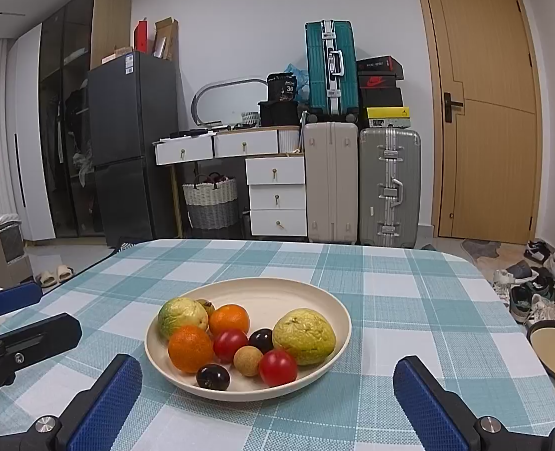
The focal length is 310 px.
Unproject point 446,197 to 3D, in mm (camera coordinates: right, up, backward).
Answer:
(1381, 272, -2242)

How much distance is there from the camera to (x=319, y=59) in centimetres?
170.2

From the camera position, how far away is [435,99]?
207.1cm

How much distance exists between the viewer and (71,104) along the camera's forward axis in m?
2.38

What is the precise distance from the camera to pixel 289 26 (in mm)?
2121

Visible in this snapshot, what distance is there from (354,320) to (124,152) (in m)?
2.35

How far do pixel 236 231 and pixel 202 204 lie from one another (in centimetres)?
30.5

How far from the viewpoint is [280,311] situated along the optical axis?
335mm

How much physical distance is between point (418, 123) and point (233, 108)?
146.7 cm

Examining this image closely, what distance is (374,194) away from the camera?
1.76m

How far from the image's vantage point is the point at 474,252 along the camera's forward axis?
77.87 inches

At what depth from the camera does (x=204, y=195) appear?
2.00 m

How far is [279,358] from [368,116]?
6.109 ft

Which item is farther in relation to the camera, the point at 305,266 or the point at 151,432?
the point at 305,266

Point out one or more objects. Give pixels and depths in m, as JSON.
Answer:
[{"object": "fridge", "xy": [133, 149], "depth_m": 2.127}, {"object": "cream plate", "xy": [303, 294], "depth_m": 0.349}, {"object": "small tan longan", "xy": [248, 360], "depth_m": 0.224}]

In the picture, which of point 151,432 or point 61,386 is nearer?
point 151,432

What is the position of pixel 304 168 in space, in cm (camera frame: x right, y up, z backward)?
(16.7, 34.8, -185.0)

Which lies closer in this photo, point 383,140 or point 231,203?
point 383,140
